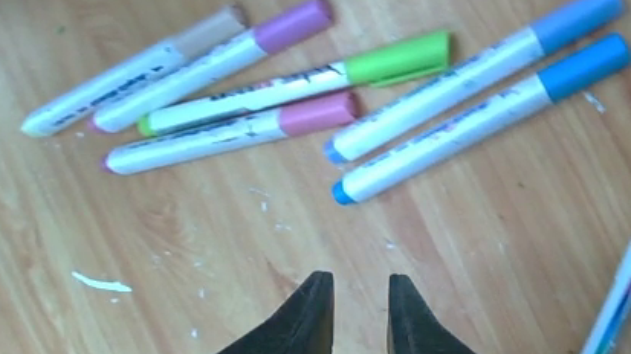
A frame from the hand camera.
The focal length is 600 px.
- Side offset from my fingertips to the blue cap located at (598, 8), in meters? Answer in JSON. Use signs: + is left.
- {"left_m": -0.080}
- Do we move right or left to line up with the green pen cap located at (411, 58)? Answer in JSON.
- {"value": "right"}
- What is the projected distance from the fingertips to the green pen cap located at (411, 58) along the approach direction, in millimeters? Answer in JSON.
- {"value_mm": 108}
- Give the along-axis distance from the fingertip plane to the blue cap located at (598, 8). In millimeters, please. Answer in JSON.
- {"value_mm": 105}
